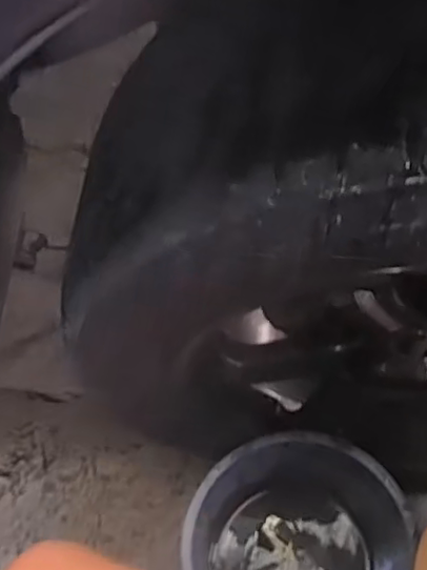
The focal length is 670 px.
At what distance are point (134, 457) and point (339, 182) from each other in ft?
2.388

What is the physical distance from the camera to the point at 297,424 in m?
0.834

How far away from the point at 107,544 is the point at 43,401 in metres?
0.246

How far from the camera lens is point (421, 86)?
1.302ft

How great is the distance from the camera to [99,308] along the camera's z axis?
568 millimetres

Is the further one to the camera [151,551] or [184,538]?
[151,551]

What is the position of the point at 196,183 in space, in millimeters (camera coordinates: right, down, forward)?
(-11, -69, 461)

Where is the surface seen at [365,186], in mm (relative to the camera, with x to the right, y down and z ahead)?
(93, -60, 407)

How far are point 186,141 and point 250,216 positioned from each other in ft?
0.267

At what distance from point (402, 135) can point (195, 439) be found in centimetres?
56.2

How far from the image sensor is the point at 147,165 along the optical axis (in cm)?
50.9

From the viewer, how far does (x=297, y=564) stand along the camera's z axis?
2.893 feet

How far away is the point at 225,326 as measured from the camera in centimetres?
72.2

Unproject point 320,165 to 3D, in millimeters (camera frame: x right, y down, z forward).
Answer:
(66, -74, 412)

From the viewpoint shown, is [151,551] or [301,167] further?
[151,551]

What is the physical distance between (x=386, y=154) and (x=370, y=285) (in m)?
0.156

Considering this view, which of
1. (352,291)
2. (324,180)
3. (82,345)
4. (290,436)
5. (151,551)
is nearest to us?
(324,180)

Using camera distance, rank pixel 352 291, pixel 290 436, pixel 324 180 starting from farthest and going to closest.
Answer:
pixel 290 436
pixel 352 291
pixel 324 180

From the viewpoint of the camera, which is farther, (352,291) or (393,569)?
(393,569)

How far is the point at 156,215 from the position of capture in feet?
1.611

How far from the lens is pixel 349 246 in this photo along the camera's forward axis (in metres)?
0.434

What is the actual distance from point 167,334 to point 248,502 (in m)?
0.442

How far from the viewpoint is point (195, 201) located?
46.2 cm
